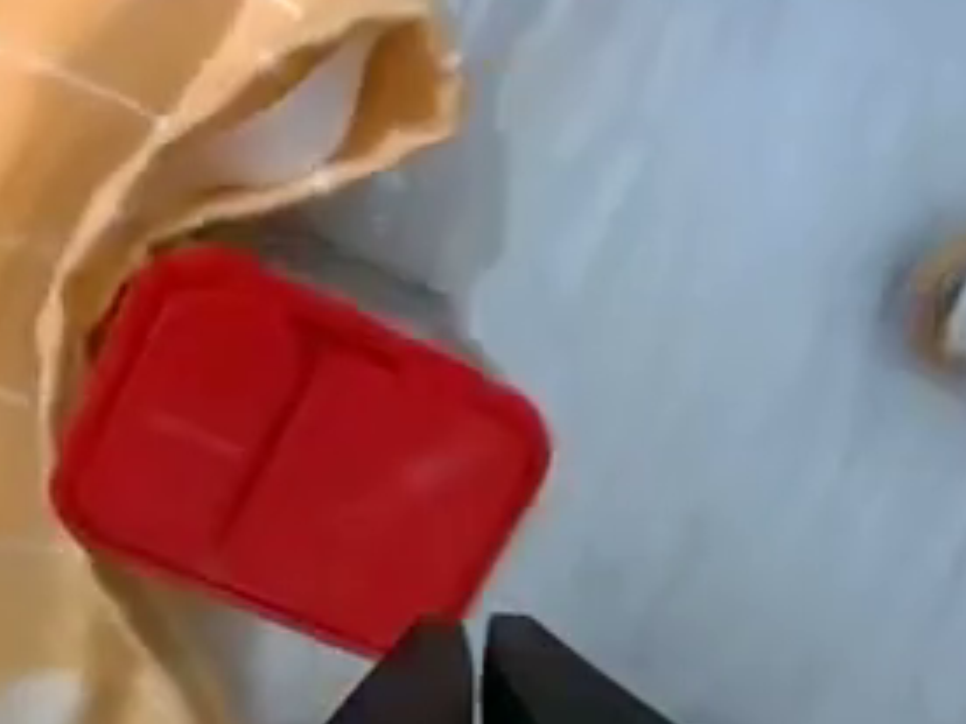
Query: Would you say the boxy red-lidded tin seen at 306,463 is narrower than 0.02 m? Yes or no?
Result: no
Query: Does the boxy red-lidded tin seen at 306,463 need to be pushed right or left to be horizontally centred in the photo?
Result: right
